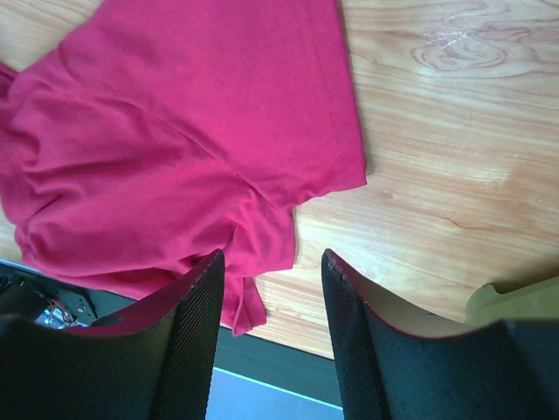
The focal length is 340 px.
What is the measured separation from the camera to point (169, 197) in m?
0.271

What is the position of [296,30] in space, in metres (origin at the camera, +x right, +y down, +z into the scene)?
(0.012, -0.101, 0.190)

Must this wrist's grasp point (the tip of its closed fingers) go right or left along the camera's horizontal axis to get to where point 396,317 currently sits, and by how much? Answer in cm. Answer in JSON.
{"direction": "right", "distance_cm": 2.8}

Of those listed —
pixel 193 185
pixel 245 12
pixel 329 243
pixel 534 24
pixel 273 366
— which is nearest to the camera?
pixel 534 24

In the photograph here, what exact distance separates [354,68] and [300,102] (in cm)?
3.8

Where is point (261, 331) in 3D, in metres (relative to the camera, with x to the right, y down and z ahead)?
(-0.018, 0.152, 0.421)

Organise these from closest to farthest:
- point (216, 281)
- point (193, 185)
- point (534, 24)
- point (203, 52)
point (216, 281) → point (534, 24) → point (203, 52) → point (193, 185)

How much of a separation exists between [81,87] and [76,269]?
14.5 centimetres

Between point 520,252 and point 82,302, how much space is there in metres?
0.531

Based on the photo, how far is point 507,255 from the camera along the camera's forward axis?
249mm

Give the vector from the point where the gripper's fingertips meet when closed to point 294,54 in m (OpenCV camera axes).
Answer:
(0.012, -0.111, 0.049)

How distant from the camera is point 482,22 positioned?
16.6cm

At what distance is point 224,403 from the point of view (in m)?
0.615

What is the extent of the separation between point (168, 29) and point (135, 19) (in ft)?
0.070

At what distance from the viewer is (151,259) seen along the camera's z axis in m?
0.281

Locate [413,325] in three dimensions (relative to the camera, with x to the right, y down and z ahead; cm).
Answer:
(2.7, 2.3, 6.6)

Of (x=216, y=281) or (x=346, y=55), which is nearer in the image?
(x=216, y=281)

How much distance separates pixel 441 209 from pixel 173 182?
0.659ft

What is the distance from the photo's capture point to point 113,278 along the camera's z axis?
0.334 m

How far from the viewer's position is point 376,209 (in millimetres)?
256

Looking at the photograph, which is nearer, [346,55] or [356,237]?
[346,55]

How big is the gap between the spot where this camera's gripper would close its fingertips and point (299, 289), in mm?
207

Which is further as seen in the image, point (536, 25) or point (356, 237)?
point (356, 237)

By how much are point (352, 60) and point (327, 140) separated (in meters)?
0.052

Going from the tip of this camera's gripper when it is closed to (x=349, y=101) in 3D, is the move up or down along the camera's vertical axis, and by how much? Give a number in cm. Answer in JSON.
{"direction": "up", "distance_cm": 8.6}

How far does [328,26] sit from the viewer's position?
18.4 cm

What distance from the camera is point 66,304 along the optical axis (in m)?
0.509
